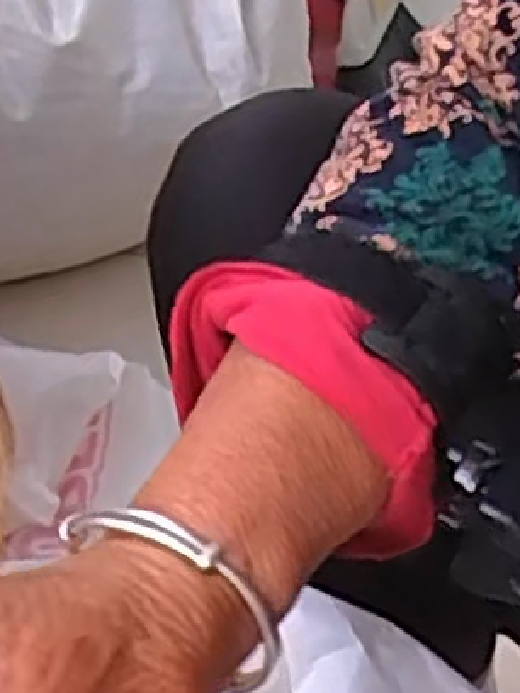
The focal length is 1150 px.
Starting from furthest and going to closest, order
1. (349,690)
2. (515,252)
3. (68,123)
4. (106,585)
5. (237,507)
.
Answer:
(68,123) → (349,690) → (515,252) → (237,507) → (106,585)

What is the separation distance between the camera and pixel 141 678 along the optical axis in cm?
23.9

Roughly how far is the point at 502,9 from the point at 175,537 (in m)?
0.168

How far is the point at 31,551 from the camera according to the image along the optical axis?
2.690ft

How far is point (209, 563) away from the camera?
266 millimetres

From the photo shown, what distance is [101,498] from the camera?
0.857 metres

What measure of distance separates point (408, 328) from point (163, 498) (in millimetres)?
80

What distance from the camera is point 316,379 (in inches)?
11.77

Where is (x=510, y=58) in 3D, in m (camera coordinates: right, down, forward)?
(0.070, -0.080, 0.313)

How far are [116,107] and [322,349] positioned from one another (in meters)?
0.553

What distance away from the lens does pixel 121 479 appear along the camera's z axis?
0.858 metres

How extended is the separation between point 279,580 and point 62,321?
0.786 metres

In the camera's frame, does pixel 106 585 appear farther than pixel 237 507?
No

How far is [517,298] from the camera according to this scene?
324 mm

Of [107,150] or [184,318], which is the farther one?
[107,150]

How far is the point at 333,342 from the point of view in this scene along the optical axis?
0.300m

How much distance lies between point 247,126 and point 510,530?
0.201 meters

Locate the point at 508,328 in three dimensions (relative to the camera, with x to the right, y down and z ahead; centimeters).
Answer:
(7.0, -0.5, 32.6)

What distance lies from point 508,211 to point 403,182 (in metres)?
0.031

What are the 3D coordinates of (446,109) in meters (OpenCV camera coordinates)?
(0.054, -0.068, 0.328)

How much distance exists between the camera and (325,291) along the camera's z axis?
1.008 ft

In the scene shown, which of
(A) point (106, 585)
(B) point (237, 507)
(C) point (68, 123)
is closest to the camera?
(A) point (106, 585)
